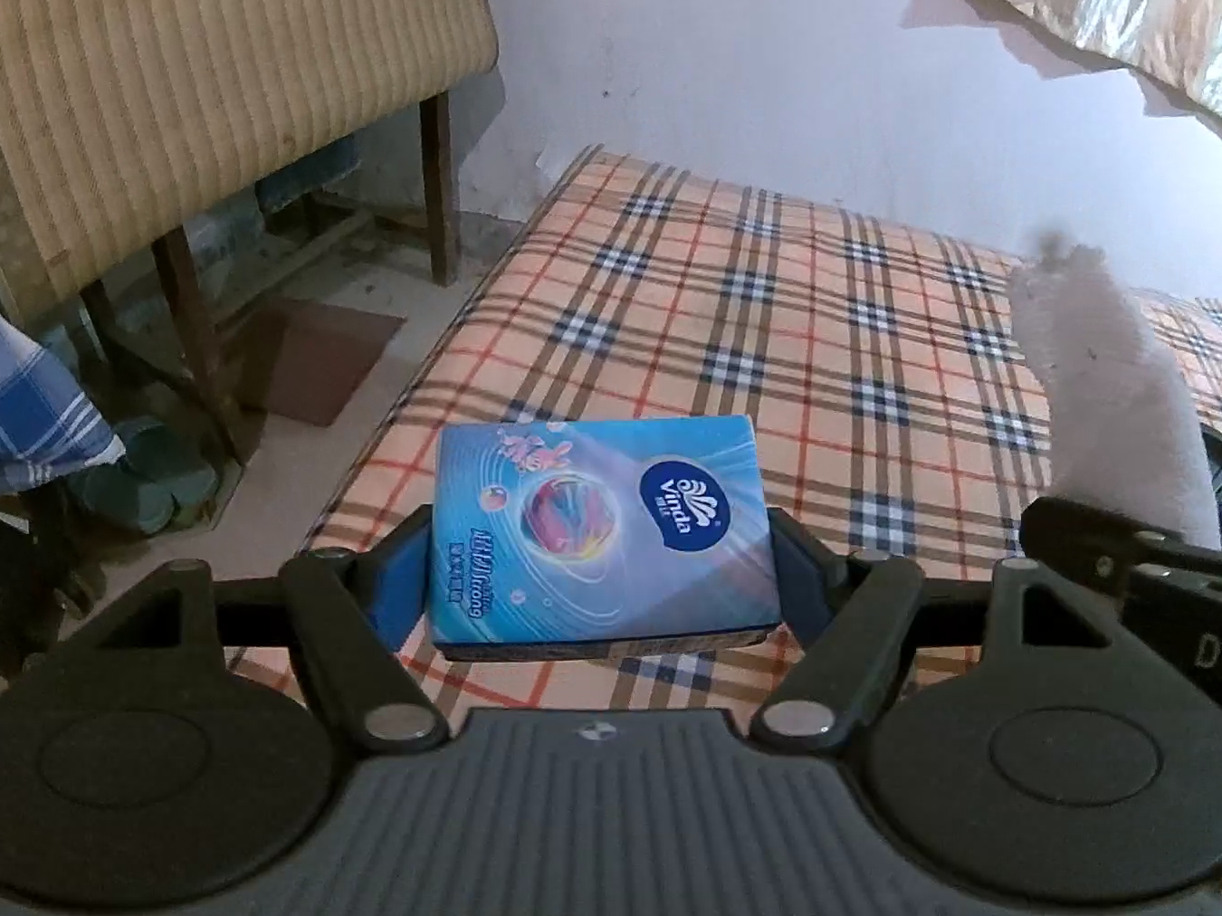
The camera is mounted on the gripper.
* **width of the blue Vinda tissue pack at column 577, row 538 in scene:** 6 centimeters
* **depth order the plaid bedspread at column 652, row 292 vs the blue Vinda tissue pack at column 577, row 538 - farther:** The plaid bedspread
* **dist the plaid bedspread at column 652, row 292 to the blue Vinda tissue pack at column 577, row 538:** 38 centimeters
